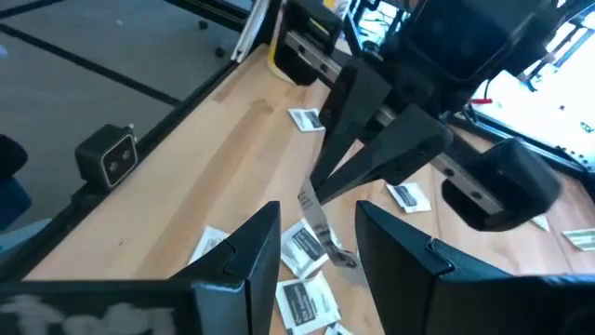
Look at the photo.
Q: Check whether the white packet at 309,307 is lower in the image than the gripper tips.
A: Yes.
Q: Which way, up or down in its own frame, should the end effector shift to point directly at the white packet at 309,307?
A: Down.
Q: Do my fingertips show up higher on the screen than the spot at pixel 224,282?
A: Yes.
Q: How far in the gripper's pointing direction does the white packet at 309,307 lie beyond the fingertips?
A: About 122 mm.
